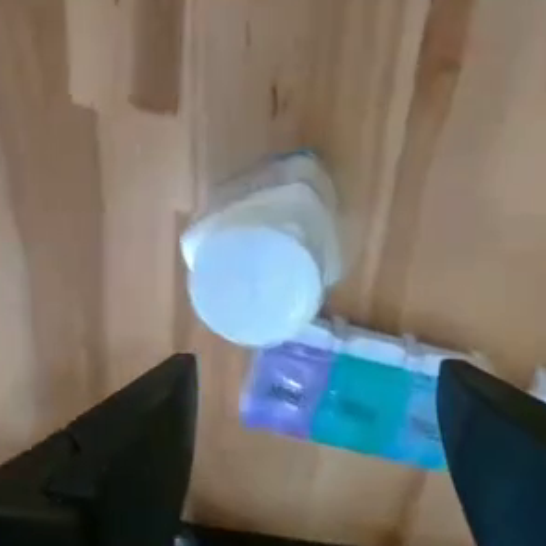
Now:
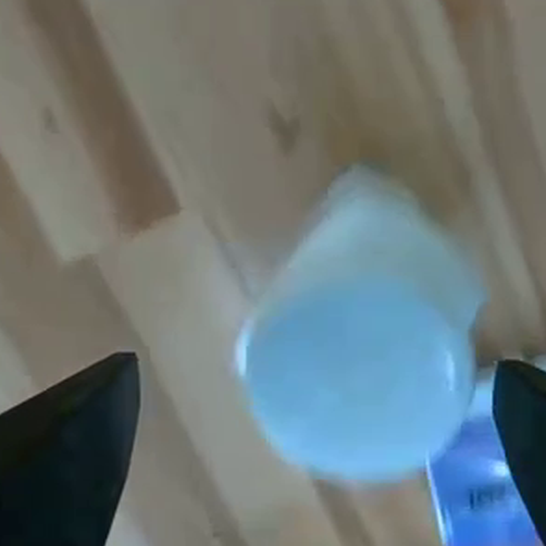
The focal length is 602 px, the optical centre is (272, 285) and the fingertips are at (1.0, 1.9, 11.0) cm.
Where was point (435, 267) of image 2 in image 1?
[328, 248]
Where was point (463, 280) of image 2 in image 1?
[337, 256]
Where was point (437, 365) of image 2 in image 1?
[296, 300]
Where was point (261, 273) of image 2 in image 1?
[210, 186]
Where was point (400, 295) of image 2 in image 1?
[302, 256]
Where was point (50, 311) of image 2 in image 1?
[44, 132]
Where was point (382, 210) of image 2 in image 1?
[315, 200]
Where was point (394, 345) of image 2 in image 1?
[284, 280]
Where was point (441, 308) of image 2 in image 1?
[318, 267]
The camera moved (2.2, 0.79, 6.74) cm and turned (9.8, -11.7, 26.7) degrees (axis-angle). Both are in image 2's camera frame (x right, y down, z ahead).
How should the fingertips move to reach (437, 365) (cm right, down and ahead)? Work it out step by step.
Match in image 1: (296, 300)
Lens distortion: small, but the parallax is too slight for a reliable depth
Estimated depth ≈ 10.0 cm
Right of the camera = (x - centre x) × depth / focal length = (437 - 272) × 10.0 / 602 = 2.7 cm
Down from the camera = (y - centre y) × depth / focal length = (365 - 285) × 10.0 / 602 = 1.3 cm
From the fingertips = (right, down, depth) - fingertips = (2.7, 1.3, 10.0) - (1.0, 1.9, 11.0) = (1.7, -0.6, -1.0) cm
Would the fingertips close on that exact spot? yes
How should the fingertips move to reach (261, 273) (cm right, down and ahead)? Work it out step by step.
Match in image 1: (210, 186)
Lens distortion: small
Corrected for the turn = (210, 186) rotated by (-9.8, 11.7, -26.7) degrees = (315, 296)
Parallax in x = 315 - 261 = 54 px
Pixels from centre = 315 - 272 = 43 px
Depth = (focal length × move right - pixels from centre × move ahead) / parallax = (602 × 2.2 - 43 × 6.74) / 54 = (1324.4 - 289.82) / 54 = 1034.58 / 54 = 19.2 cm
Right of the camera = (x - centre x) × depth / focal length = (261 - 272) × 19.2 / 602 = -0.4 cm
Down from the camera = (y - centre y) × depth / focal length = (273 - 285) × 19.2 / 602 = -0.4 cm
From the fingertips = (right, down, depth) - fingertips = (-0.4, -0.4, 19.2) - (1.0, 1.9, 11.0) = (-1.4, -2.3, 8.2) cm
Would the fingertips close on that exact spot? no
